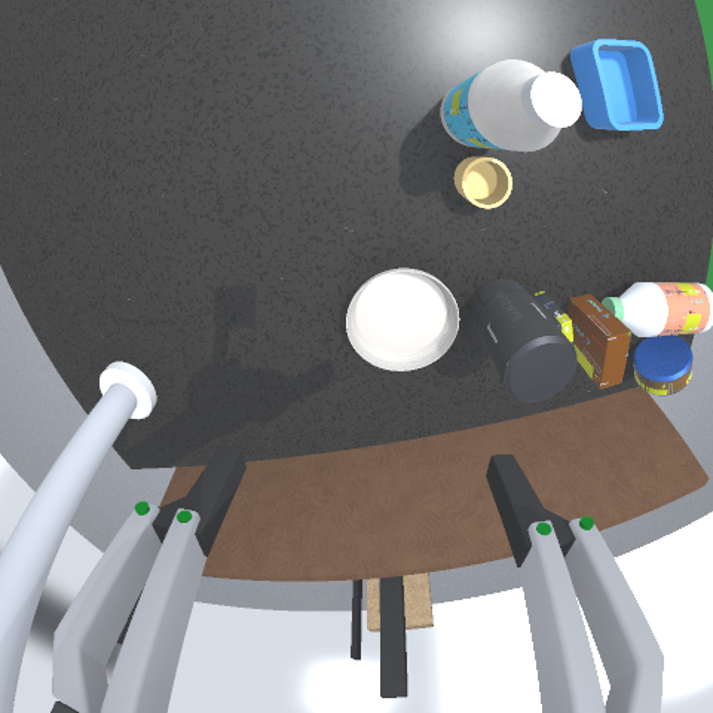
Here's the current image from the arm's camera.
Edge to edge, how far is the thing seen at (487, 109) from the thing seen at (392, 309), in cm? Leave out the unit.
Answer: 12.3
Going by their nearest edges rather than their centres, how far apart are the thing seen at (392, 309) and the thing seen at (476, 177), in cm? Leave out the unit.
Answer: 7.7
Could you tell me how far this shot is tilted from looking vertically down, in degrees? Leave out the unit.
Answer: 34
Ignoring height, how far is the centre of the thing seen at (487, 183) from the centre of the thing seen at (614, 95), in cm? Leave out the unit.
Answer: 18.1
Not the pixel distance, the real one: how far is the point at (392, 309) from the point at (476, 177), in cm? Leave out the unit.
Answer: 15.4
